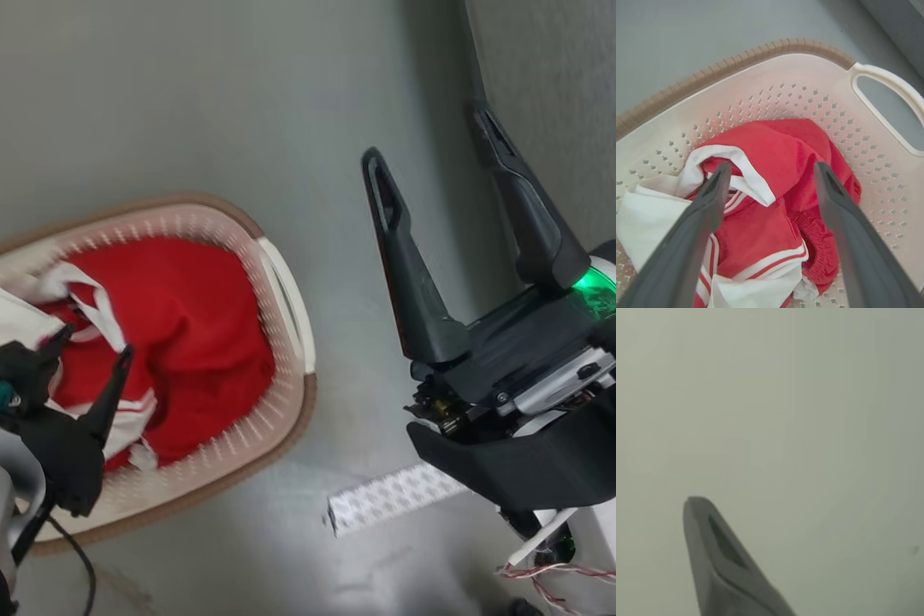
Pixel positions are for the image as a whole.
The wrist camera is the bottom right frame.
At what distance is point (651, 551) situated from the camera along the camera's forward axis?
1.544ft

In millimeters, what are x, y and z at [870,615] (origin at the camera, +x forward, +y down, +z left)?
(509, 164, -103)

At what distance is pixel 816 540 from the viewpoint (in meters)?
0.474

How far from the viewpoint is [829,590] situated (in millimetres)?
496

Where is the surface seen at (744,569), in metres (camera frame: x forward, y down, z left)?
(0.092, 0.022, 0.005)

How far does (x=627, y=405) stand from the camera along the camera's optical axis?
41.3 centimetres

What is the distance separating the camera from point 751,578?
3.53 inches

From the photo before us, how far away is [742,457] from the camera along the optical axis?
43.8 cm

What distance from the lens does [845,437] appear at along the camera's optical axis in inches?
17.27

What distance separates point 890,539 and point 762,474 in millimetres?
138

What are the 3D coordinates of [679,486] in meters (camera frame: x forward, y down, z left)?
(0.445, 0.023, 0.089)

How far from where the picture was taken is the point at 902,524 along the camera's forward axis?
0.471 m

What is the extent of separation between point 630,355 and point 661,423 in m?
0.071

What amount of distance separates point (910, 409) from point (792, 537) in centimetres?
15.5

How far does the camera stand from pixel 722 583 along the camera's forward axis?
87 mm

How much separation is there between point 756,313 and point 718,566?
0.339 m
